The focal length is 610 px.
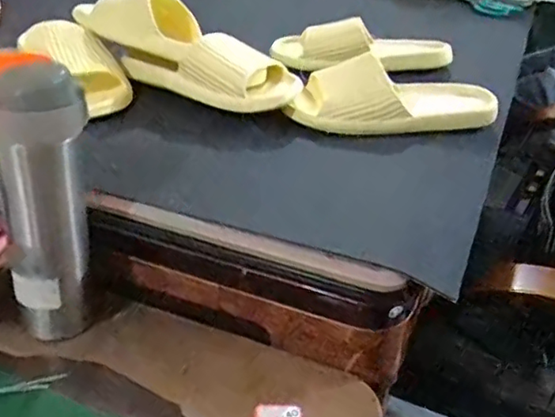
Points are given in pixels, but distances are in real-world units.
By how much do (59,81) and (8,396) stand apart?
0.806ft

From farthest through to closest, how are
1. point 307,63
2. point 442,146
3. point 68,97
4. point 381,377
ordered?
point 307,63 > point 442,146 > point 381,377 > point 68,97

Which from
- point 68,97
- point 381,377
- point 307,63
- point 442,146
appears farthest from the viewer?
point 307,63

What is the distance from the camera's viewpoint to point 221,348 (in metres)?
0.54

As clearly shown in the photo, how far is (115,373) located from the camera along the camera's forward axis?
1.664 feet

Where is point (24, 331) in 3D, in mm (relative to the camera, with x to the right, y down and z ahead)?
(-222, 109, 547)

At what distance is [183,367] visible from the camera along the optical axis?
0.52m

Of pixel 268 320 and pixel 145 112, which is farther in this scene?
pixel 145 112

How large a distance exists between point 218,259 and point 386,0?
0.80 meters

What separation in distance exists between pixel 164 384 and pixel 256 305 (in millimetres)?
101

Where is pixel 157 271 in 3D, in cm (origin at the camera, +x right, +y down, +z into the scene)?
(-10.9, 5.8, 56.2)

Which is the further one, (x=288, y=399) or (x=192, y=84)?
(x=192, y=84)

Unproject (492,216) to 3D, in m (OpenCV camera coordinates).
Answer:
(0.444, 0.017, 1.248)

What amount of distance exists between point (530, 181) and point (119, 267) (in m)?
0.89

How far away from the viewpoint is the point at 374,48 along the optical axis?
0.87 m

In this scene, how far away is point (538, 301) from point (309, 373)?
1.095 feet

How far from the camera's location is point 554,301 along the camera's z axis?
687 mm

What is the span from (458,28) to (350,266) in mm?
819

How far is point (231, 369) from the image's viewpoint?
516 mm

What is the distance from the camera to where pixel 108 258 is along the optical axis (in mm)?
576

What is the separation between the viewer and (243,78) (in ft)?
2.23

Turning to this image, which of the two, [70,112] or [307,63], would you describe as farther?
[307,63]

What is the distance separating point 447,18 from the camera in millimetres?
1144
